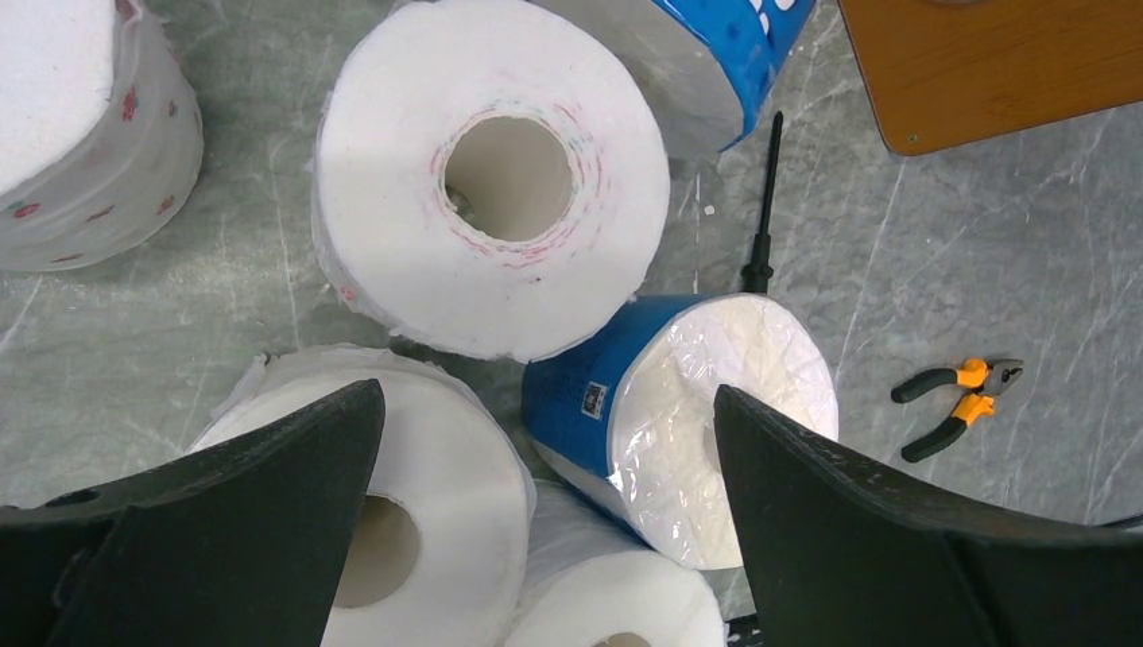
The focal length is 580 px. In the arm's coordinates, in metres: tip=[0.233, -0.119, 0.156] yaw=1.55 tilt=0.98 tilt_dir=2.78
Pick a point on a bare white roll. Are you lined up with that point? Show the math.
Bare white roll: pixel (489, 107)
Where the gripper would land if lowered vertically: (426, 365)
Gap right in the image ≈ -0.008 m, ignoring height (the point only appears right of the landing spot because of the viewpoint)
Gap up in the image ≈ 0.083 m
Image right, in the arm's axes = (cos(yaw), sin(yaw)) = (cos(1.55), sin(1.55)) = (0.021, 1.000)
Image up, in the arm's axes = (-sin(yaw), cos(yaw)) = (-1.000, 0.021)
Move = gap right × image right + gap up × image up = -0.008 × (0.021, 1.000) + 0.083 × (-1.000, 0.021) = (-0.083, -0.006) m
Target = tip + move = (0.233, -0.119) + (-0.083, -0.006) = (0.150, -0.125) m
Length of the move = √((-0.083)² + (-0.006)²) = 0.083 m
Lined up (within 0.02 m)? 0.083 ≥ 0.02, so no
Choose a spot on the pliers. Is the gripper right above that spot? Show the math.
Pliers: pixel (981, 376)
Where the gripper would land if lowered vertically: (426, 365)
Gap right in the image ≈ 0.415 m
Gap up in the image ≈ -0.013 m
Image right, in the arm's axes = (cos(yaw), sin(yaw)) = (cos(1.55), sin(1.55)) = (0.021, 1.000)
Image up, in the arm's axes = (-sin(yaw), cos(yaw)) = (-1.000, 0.021)
Move = gap right × image right + gap up × image up = 0.415 × (0.021, 1.000) + (-0.013) × (-1.000, 0.021) = (0.022, 0.415) m
Target = tip + move = (0.233, -0.119) + (0.022, 0.415) = (0.255, 0.296) m
Length of the move = √(0.022² + 0.415²) = 0.416 m
Lined up (within 0.02 m)? 0.416 ≥ 0.02, so no
